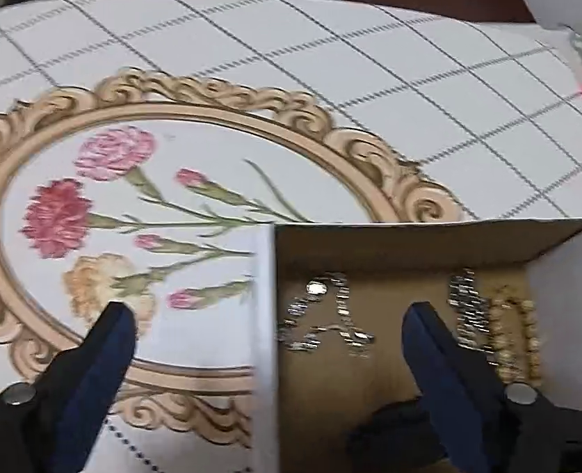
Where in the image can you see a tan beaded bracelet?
(516, 332)

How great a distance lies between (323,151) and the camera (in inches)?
9.99

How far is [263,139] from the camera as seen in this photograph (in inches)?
9.85

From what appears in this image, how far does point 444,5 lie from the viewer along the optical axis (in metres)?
0.996

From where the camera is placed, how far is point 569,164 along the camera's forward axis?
0.931 ft

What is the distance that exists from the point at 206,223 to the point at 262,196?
35 mm

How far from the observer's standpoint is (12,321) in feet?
0.631

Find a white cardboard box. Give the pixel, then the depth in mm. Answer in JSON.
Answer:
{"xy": [576, 317], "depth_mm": 195}

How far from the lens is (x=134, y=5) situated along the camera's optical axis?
275 mm

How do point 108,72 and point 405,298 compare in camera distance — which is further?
point 108,72

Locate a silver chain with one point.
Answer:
[326,317]

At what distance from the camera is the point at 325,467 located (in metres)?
0.193

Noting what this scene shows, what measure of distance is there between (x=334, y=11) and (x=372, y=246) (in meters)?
0.210

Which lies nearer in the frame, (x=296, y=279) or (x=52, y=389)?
(x=52, y=389)

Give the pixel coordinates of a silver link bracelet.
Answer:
[465, 297]

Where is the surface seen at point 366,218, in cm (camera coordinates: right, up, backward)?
(4.4, 1.0, -24.3)

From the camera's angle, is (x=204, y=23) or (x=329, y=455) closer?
(x=329, y=455)

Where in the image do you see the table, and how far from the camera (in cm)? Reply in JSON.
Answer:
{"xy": [332, 54], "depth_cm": 28.2}

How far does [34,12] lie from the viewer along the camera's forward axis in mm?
262

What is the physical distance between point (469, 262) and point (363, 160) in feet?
0.291

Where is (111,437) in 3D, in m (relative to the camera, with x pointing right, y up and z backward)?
(-0.087, -0.103, -0.183)
